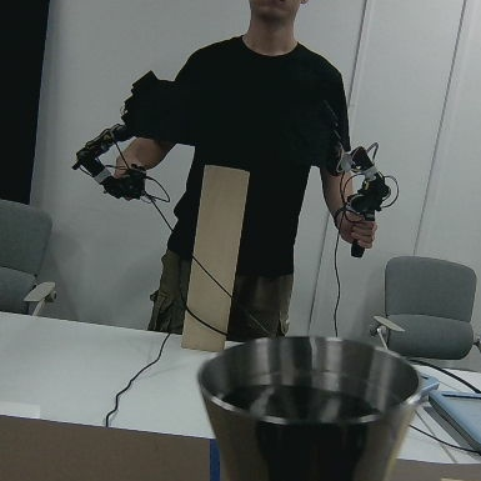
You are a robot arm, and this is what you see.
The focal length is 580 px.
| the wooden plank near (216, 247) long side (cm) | 39.3 |
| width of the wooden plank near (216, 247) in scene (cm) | 8.7 |
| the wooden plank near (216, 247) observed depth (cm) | 122.1 |
